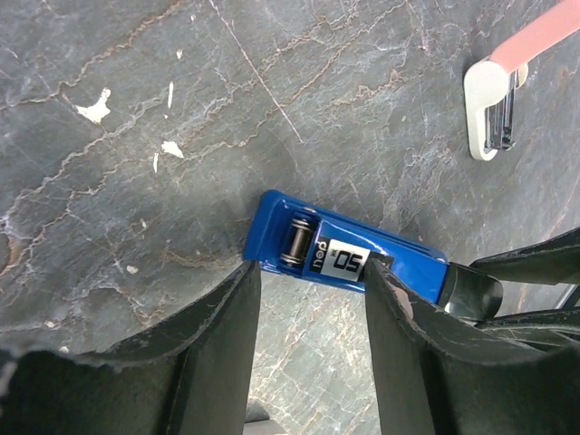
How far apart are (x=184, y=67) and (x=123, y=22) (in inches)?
0.82

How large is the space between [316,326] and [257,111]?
10.7 cm

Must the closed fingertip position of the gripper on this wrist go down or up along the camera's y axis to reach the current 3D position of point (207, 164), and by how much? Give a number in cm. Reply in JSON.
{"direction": "up", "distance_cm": 3.8}

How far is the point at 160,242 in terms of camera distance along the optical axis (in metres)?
0.138

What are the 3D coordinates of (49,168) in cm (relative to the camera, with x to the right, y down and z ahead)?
(-6.7, -1.4, 11.4)

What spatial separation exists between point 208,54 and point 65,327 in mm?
99

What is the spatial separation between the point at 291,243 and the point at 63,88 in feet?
0.291

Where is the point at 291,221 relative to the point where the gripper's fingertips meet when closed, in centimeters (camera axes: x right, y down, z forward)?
(-0.7, -1.7, 0.6)

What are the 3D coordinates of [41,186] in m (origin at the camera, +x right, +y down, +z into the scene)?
(-0.069, -0.009, 0.114)

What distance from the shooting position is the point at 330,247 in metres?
0.150

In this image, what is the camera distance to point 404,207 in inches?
8.52

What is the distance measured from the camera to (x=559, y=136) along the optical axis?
0.332m

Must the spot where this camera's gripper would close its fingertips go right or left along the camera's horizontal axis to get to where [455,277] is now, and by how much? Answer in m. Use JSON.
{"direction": "right", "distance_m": 0.071}

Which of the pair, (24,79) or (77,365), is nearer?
(77,365)

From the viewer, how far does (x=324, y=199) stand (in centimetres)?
17.9

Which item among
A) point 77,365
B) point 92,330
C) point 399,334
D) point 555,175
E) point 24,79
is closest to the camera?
point 77,365

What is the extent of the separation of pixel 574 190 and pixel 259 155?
0.387 metres

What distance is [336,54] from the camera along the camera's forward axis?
166 mm

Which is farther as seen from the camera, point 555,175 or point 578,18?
point 555,175

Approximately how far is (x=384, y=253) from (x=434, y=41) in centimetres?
12.2

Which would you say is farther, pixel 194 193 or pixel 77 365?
pixel 194 193

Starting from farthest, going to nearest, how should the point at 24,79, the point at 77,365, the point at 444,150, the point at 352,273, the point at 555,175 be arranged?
the point at 555,175, the point at 444,150, the point at 352,273, the point at 24,79, the point at 77,365

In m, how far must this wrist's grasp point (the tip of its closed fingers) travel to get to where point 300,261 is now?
0.007

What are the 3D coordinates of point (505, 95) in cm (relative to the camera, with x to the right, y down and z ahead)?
(12.1, -6.9, 21.2)

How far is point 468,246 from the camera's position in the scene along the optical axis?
0.892ft

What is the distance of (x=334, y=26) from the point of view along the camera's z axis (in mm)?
162

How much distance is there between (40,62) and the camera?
4.24 inches
